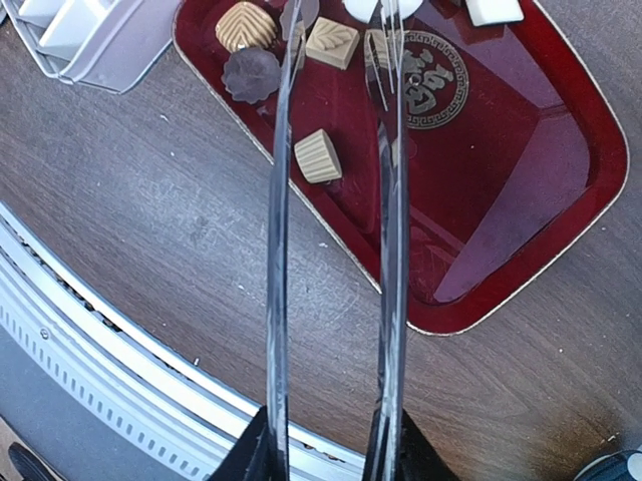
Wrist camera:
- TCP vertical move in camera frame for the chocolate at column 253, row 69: Up.
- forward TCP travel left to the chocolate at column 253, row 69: 10.5 centimetres.
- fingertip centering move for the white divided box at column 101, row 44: Left: 11.4 centimetres; up: 12.5 centimetres.
